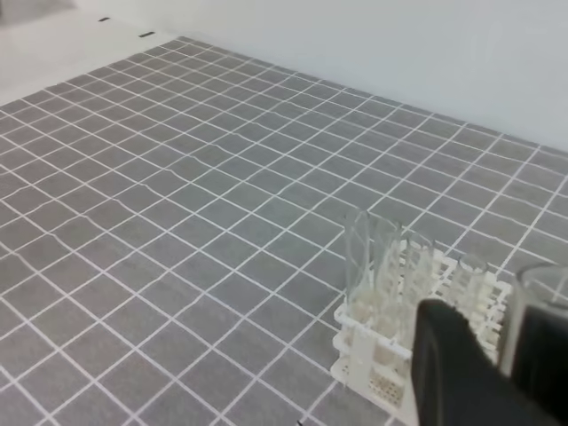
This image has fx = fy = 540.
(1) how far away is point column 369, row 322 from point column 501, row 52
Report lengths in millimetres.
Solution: 454 mm
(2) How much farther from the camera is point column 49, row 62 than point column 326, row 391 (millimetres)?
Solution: 542 mm
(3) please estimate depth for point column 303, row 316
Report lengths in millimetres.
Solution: 462 mm
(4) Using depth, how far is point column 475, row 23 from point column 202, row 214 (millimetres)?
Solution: 407 mm
